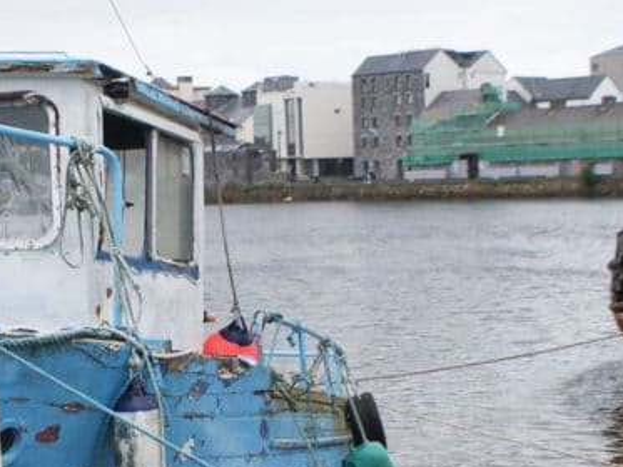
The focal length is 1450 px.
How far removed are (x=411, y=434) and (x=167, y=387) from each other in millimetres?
12543

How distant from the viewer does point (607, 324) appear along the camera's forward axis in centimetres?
3269

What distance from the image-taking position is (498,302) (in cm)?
3790

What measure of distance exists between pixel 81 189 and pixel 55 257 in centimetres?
35

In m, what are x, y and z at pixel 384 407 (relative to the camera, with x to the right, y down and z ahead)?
(1.04, 2.49, 20.71)

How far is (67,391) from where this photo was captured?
624cm

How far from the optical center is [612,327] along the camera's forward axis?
3182 cm

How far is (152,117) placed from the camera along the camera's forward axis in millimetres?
7962

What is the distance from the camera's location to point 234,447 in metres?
7.35

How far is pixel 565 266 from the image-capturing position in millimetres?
49646

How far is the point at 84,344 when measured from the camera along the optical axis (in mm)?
6296

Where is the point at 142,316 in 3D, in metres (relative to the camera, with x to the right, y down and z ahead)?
(-0.91, 0.45, 7.78)

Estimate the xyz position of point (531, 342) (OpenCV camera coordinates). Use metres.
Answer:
(4.49, 2.25, 29.93)

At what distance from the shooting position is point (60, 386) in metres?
6.20
